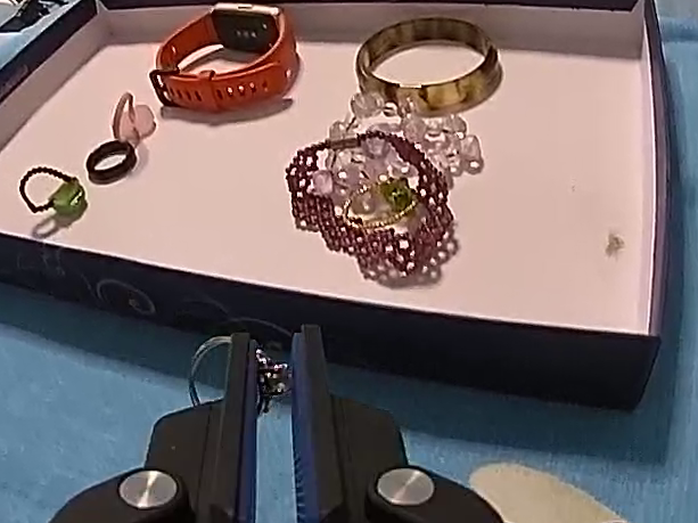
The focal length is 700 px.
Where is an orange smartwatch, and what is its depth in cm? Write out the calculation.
Position in the image: (241, 29)
Edge pixels: (151, 75), (293, 41)
Size in the image = sqrt((293 - 151)^2 + (75 - 41)^2) = 146 px
Actual size ≈ 6.6 cm
Depth = focal length * actual size / size in the image = 700 * 6.6 / 146 = 31.6 cm
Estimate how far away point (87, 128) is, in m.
0.328
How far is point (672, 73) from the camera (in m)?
0.253
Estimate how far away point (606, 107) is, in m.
0.251
